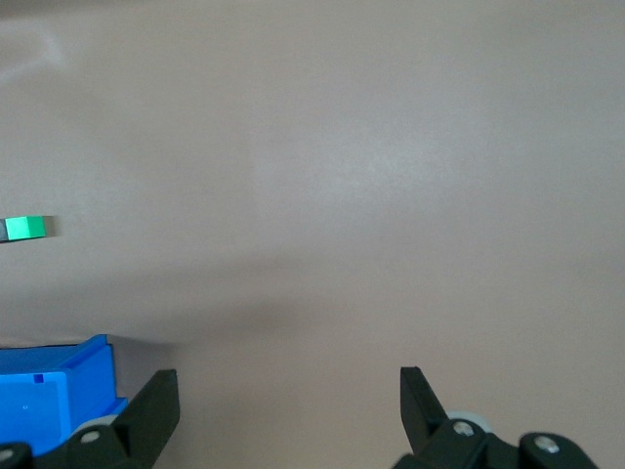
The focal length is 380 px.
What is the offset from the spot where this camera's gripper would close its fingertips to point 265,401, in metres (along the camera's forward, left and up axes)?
(0.498, 0.077, -0.230)

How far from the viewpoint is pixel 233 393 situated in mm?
661

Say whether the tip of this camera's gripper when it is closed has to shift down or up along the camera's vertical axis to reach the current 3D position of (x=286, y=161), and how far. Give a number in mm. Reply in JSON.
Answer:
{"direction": "up", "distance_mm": 182}

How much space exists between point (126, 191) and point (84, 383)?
1.000 feet

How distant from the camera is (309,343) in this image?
65.1 cm

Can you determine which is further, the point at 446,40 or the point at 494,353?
the point at 494,353

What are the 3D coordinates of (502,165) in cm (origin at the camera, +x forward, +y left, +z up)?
(62.1, -31.0, 11.6)

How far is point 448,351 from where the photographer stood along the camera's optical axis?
0.649m

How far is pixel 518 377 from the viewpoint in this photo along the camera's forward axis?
25.64 inches

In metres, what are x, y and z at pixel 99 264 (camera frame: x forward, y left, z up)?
(0.645, 0.371, -0.049)

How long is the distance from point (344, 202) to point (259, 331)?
0.867 ft

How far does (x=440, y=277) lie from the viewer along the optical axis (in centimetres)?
63.8

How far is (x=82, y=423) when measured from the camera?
54.1cm

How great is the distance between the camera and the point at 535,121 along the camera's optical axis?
0.614m

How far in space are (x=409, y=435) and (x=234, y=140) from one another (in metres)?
0.565

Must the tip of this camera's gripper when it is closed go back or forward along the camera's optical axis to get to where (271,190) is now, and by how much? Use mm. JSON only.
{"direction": "forward", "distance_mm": 466}

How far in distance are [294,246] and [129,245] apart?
0.282 meters

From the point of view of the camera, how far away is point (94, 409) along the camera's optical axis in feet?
1.910

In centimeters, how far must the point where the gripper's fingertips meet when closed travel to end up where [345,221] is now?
48.0

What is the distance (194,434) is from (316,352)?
0.874 feet

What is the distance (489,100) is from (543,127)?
10.0 cm

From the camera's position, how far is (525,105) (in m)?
0.612

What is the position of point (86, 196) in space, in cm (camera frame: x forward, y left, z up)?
(63.5, 38.7, 6.6)
